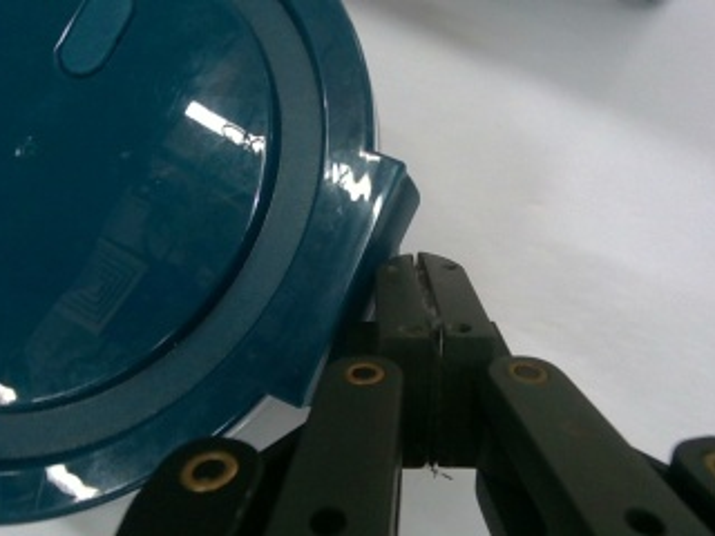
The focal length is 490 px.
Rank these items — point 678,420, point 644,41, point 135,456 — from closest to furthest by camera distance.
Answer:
1. point 135,456
2. point 678,420
3. point 644,41

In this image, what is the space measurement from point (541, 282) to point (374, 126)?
0.286 feet

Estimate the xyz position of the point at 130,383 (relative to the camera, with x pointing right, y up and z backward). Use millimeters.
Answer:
(-44, -22, -96)

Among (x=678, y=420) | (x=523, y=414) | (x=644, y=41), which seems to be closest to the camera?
(x=523, y=414)

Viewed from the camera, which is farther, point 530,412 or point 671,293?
point 671,293

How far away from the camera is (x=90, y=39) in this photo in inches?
4.49

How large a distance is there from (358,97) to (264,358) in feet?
0.178

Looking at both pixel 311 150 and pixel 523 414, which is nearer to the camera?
pixel 523 414

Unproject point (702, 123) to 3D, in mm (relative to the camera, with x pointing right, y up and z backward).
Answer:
(116, 48, -157)

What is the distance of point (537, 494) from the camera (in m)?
0.055

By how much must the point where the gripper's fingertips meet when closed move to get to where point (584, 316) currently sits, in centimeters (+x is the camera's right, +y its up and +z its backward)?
(5.8, -0.9, -3.8)

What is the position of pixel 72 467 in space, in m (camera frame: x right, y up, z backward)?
(-0.054, -0.038, -0.093)

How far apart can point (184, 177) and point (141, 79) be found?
0.027 meters

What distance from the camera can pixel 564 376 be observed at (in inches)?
2.76

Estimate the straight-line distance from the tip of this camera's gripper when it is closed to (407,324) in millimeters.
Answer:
32

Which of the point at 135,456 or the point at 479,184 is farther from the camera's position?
the point at 479,184

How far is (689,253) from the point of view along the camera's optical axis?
0.489ft

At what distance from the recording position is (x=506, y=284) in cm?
15.5

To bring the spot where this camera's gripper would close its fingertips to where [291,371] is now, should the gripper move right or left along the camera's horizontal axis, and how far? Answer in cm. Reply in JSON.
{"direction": "left", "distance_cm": 2.5}

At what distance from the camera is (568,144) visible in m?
0.162

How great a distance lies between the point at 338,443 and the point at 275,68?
0.081 meters

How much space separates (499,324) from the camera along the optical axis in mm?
153

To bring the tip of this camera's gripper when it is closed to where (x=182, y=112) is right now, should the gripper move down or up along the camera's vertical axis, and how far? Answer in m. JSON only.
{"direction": "up", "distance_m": 0.039}

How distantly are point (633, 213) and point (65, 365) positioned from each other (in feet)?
0.532

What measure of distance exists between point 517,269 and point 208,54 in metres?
0.108

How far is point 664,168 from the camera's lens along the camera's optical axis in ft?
0.512

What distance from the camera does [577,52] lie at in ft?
0.554
